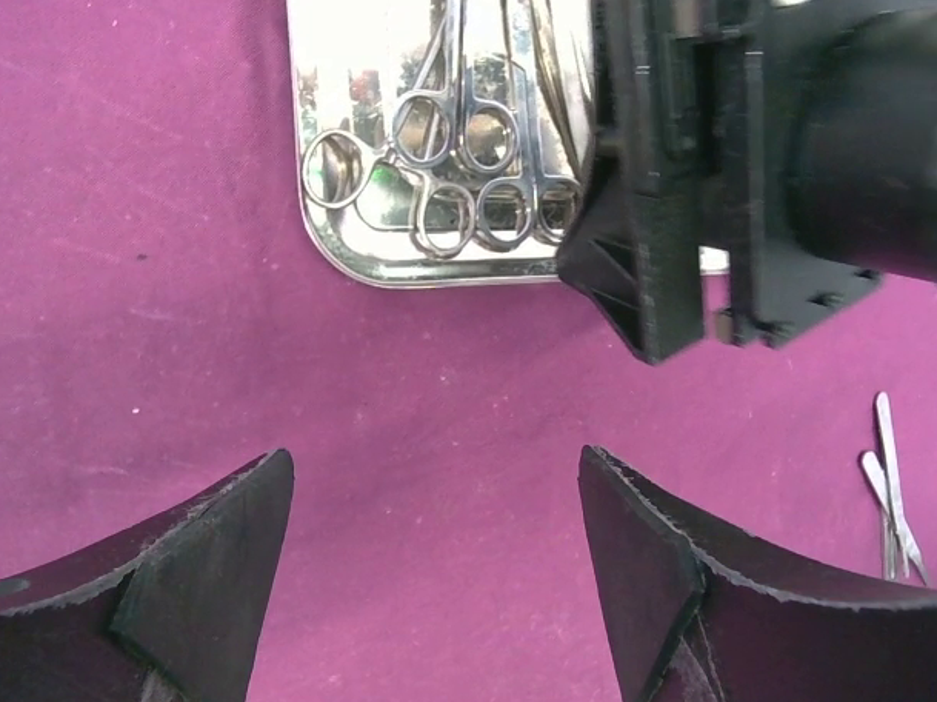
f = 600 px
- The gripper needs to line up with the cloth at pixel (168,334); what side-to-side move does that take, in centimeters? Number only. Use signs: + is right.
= -9.7
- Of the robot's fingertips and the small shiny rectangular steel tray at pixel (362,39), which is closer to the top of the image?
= The small shiny rectangular steel tray at pixel (362,39).
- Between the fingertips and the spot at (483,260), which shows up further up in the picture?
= The spot at (483,260).
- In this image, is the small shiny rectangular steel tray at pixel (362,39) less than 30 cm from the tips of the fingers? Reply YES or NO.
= YES.
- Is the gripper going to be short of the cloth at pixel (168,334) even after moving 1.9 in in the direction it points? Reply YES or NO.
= YES.
